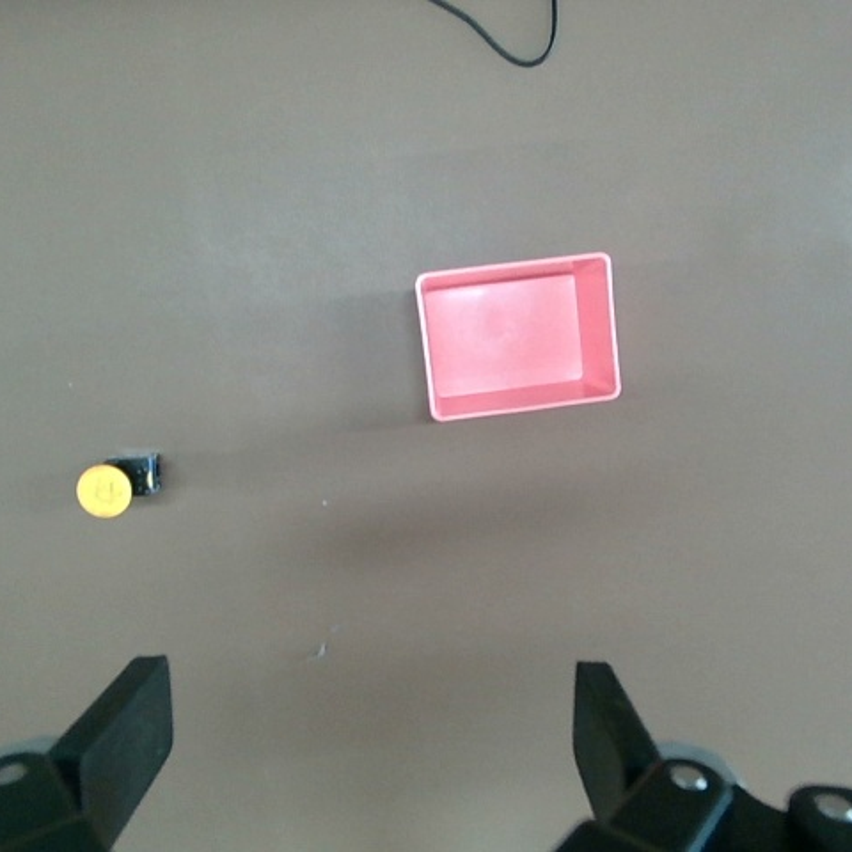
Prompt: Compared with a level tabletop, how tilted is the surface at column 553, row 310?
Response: 2°

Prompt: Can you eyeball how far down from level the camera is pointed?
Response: 81°

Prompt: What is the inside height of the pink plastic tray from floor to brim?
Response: 5.8 centimetres

